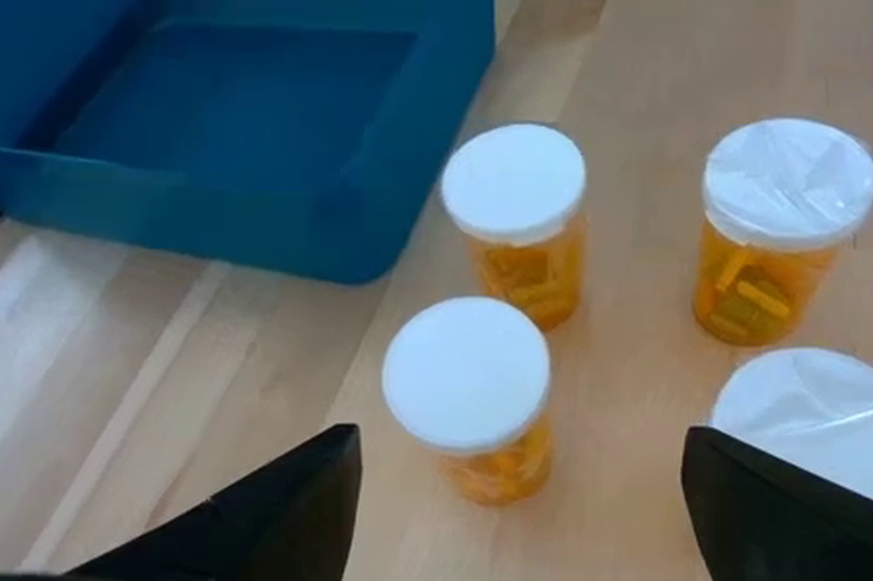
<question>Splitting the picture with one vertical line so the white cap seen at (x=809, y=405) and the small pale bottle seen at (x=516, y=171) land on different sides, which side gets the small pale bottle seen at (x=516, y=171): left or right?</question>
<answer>left</answer>
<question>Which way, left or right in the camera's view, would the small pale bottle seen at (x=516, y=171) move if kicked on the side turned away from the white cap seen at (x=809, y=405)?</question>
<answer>right</answer>
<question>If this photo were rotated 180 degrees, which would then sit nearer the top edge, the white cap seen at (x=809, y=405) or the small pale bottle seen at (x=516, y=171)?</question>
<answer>the white cap</answer>
